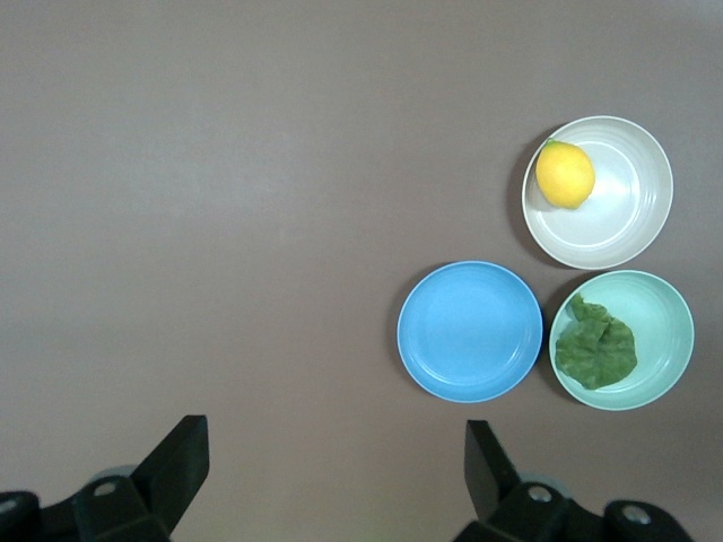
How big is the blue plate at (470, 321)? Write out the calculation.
True size ≈ 19.4 cm
Edge pixels: (398, 331), (541, 331)
Size in the image = 541 − 398 = 143 px
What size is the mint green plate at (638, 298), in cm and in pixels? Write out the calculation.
True size ≈ 19.4 cm
Edge pixels: (549, 340), (694, 340)
Size in the image = 694 − 549 = 145 px
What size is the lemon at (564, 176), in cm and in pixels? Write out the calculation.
True size ≈ 7.5 cm
Edge pixels: (557, 206), (572, 144)
Size in the image = √((572 − 557)² + (206 − 144)²) = 64 px
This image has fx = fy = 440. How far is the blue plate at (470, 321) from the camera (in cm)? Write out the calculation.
Depth = focal length × true size ÷ size in the image = 440 × 19.4 ÷ 143 = 59.7 cm
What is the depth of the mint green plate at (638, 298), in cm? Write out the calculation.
Depth = focal length × true size ÷ size in the image = 440 × 19.4 ÷ 145 = 58.9 cm
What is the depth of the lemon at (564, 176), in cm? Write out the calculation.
Depth = focal length × true size ÷ size in the image = 440 × 7.5 ÷ 64 = 51.6 cm
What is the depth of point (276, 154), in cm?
58.3
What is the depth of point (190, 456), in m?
0.135
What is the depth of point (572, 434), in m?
0.635
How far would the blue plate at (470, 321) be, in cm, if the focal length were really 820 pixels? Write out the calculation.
Depth = focal length × true size ÷ size in the image = 820 × 19.4 ÷ 143 = 111.2 cm
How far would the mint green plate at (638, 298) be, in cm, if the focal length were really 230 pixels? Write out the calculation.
Depth = focal length × true size ÷ size in the image = 230 × 19.4 ÷ 145 = 30.8 cm
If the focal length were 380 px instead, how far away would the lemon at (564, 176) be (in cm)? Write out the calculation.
Depth = focal length × true size ÷ size in the image = 380 × 7.5 ÷ 64 = 44.5 cm
